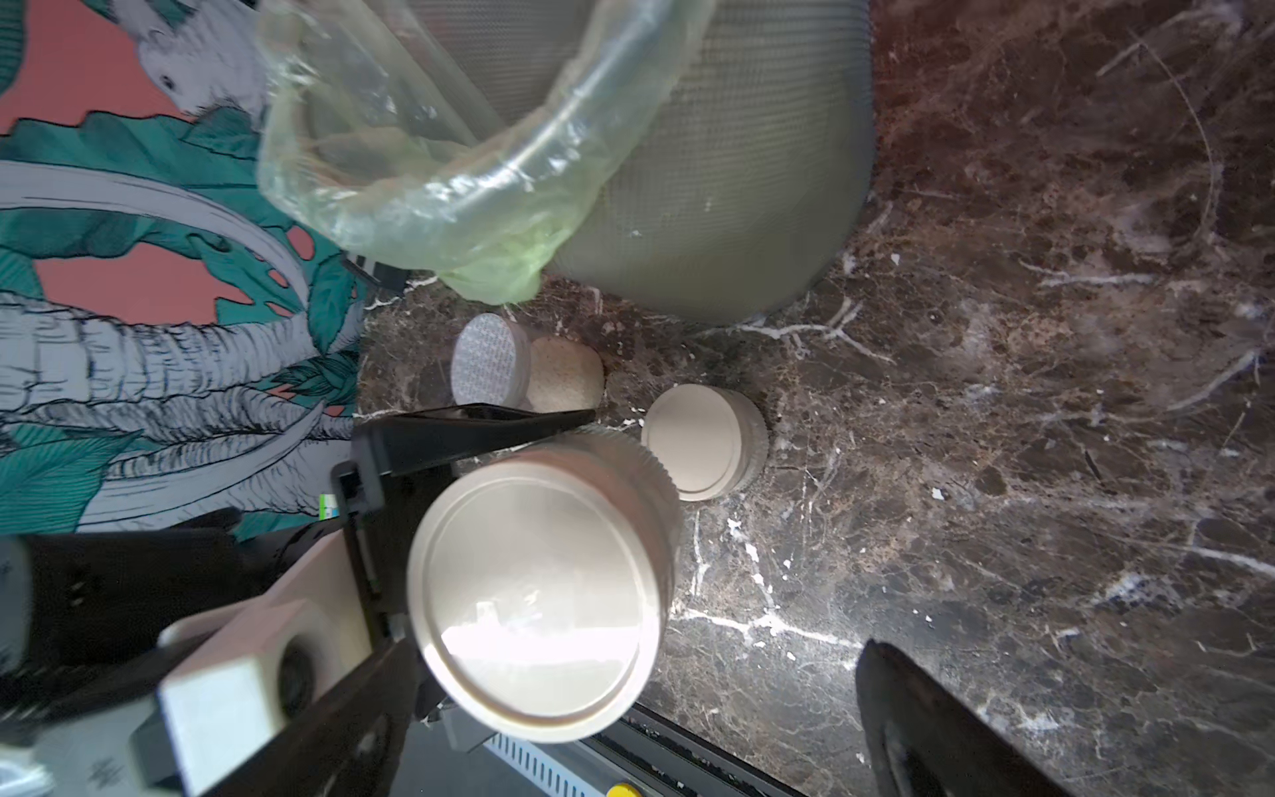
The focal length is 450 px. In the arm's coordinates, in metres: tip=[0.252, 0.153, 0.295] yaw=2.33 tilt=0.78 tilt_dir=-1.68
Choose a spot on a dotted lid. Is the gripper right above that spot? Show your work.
Dotted lid: at (483, 359)
Going straight down, the gripper lands at: (839, 519)
Gap right in the picture ≈ -0.248 m
Gap up in the picture ≈ 0.116 m
Picture right, in the arm's axes = (cos(yaw), sin(yaw)) = (cos(2.33), sin(2.33)) = (-0.688, 0.725)
Picture up, in the arm's axes = (-sin(yaw), cos(yaw)) = (-0.725, -0.688)
Move = gap right × picture right + gap up × picture up = -0.248 × (-0.688, 0.725) + 0.116 × (-0.725, -0.688) = (0.087, -0.260) m
Goal = tip + move = (0.252, 0.153) + (0.087, -0.260) = (0.339, -0.107) m
Distance to move = √(0.087² + (-0.260)²) = 0.274 m
Lined up (within 0.02 m)? 0.274 ≥ 0.02, so no
